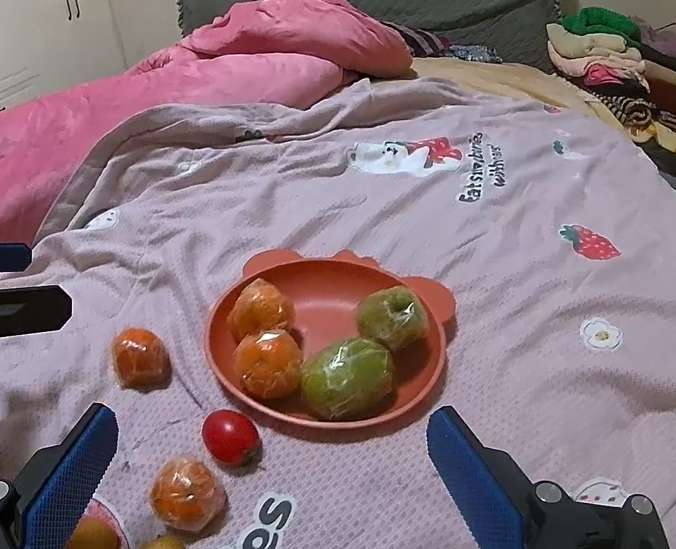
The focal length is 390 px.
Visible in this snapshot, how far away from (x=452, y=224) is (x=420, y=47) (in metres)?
1.45

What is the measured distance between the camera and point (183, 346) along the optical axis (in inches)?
10.00

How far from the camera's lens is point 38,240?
36.7cm

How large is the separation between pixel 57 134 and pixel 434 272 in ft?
1.63

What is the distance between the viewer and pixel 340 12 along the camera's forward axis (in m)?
0.86

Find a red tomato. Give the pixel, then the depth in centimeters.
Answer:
(230, 436), 18.3 centimeters

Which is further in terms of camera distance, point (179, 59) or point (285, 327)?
point (179, 59)

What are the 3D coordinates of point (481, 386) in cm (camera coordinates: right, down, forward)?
(9.0, 6.6, 22.0)

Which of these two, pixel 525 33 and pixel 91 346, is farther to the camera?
pixel 525 33

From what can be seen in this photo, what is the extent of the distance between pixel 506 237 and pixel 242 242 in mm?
241

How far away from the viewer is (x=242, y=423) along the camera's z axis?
190 mm

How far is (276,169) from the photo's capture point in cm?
46.4

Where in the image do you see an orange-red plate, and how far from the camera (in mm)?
(327,301), 282 mm

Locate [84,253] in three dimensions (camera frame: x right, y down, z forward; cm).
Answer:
(-25.3, -2.5, 33.0)

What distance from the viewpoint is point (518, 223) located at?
358 millimetres

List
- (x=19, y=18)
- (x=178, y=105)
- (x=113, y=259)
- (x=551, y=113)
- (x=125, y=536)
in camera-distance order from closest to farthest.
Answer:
(x=125, y=536)
(x=113, y=259)
(x=178, y=105)
(x=551, y=113)
(x=19, y=18)

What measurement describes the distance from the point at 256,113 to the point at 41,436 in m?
0.53

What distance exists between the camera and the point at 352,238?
1.097ft

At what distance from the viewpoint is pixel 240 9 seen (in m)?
0.85
